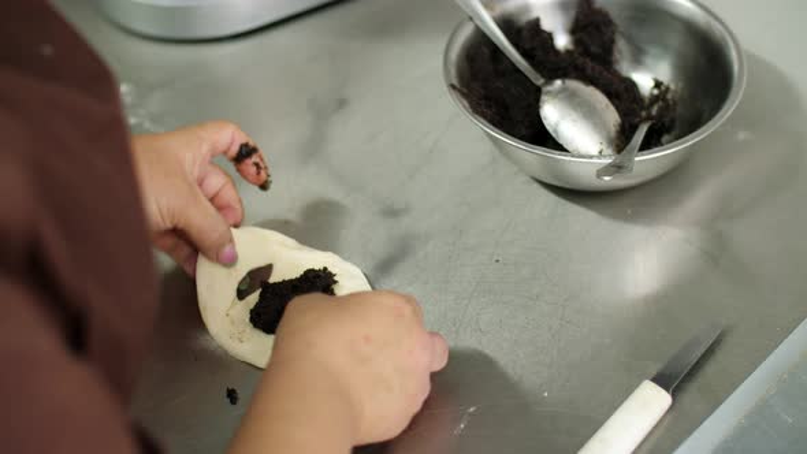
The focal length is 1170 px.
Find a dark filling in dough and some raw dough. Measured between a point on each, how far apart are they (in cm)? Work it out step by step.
Dark filling in dough: at (285, 294), depth ~ 71.6 cm
Raw dough: at (252, 257), depth ~ 75.8 cm
Gap in the image plane ~ 3.3 cm
Depth gap = 75.8 - 71.6 = 4.2 cm
Total distance = sqrt(gap in the image plane**2 + depth gap**2) = sqrt(3.3**2 + 4.2**2) = 5.3 cm
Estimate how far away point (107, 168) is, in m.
0.49
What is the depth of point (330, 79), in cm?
92.6
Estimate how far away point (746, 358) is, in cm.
69.7
